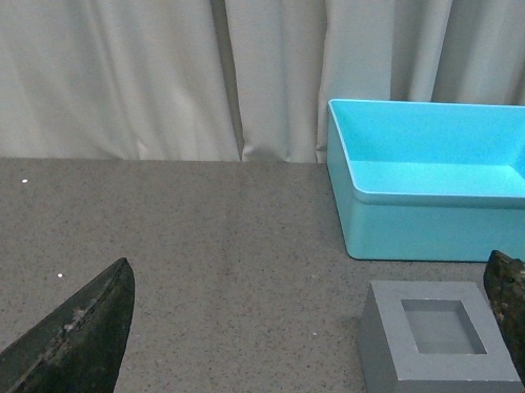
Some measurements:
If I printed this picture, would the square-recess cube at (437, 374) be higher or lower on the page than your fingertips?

The square-recess cube at (437, 374) is lower in the picture.

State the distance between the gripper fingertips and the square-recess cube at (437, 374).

Looks like 23.1 centimeters.

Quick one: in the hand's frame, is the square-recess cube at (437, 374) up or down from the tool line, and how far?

Move the gripper 17.9 centimeters down.

